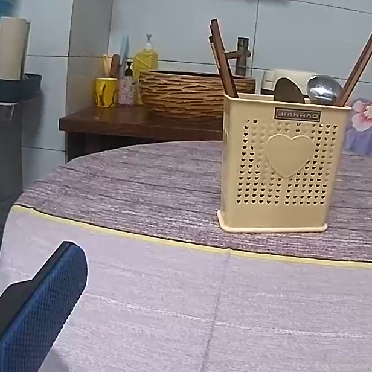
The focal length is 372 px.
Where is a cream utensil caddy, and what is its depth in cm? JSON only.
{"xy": [275, 164], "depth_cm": 41.1}
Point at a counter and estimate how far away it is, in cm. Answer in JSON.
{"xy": [295, 335], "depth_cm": 25.0}
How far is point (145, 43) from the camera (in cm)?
143.7
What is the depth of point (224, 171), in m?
0.428
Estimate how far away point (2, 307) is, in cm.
7.1
